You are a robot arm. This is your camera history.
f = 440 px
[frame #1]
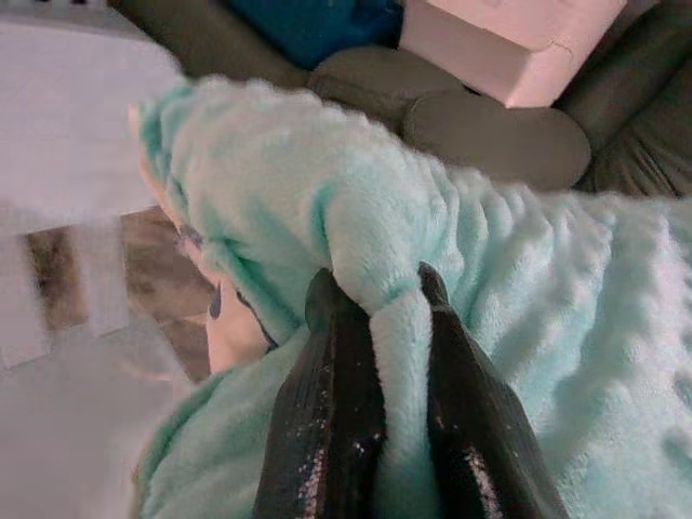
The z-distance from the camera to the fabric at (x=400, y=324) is seven centimetres.
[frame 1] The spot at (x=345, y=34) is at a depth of eighty-seven centimetres.
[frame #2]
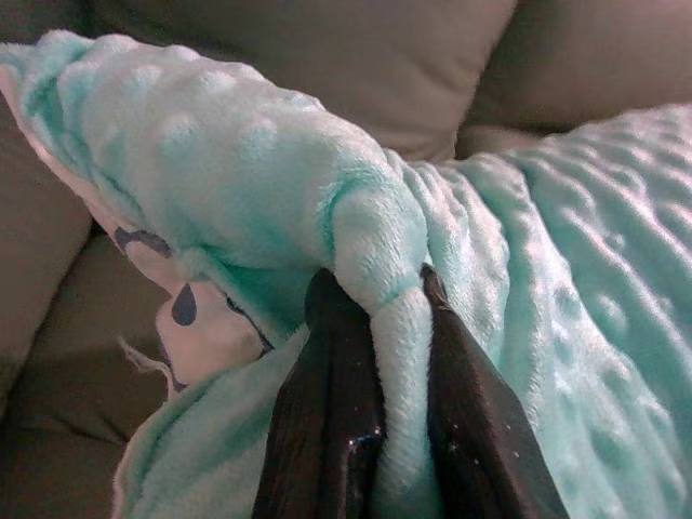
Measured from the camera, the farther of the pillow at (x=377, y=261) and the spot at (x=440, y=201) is the spot at (x=440, y=201).
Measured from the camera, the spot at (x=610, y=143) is nineteen centimetres away.
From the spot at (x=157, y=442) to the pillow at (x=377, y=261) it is seven centimetres.
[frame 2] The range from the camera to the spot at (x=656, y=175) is seventeen centimetres.
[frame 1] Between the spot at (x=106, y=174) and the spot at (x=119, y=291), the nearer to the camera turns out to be the spot at (x=106, y=174).
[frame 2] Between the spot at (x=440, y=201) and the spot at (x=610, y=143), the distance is twelve centimetres.
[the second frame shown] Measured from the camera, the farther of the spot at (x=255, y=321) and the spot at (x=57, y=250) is the spot at (x=57, y=250).
